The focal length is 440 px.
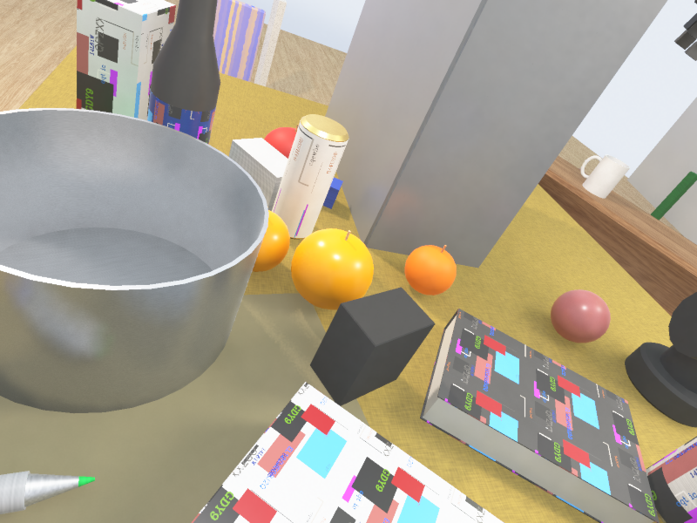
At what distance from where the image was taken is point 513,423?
36.4 centimetres

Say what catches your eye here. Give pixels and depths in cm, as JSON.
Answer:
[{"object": "can", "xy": [309, 173], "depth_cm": 45.4}, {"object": "book", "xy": [538, 421], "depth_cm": 37.7}, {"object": "box", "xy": [369, 343], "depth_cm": 31.3}]

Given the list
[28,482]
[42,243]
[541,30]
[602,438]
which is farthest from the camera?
[541,30]

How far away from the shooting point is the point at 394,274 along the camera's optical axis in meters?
0.530

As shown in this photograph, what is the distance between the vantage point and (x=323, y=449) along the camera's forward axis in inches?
10.22

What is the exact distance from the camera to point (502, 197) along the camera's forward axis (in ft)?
1.783

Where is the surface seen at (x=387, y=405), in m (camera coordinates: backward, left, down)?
(-0.373, -0.033, 0.123)

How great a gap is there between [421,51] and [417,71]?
2.2 centimetres

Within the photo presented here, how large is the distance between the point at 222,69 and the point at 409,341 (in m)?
1.744

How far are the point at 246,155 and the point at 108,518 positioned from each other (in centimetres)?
38.5

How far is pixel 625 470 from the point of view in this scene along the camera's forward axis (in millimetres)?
369

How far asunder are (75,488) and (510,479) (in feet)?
1.033

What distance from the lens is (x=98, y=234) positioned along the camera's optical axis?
0.396m

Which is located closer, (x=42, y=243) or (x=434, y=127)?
(x=42, y=243)

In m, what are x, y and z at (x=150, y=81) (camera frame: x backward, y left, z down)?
(-0.527, 0.240, -0.218)

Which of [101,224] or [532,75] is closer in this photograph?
[101,224]

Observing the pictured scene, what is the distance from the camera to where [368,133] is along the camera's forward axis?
0.594 metres

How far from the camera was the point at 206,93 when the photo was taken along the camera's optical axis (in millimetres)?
403
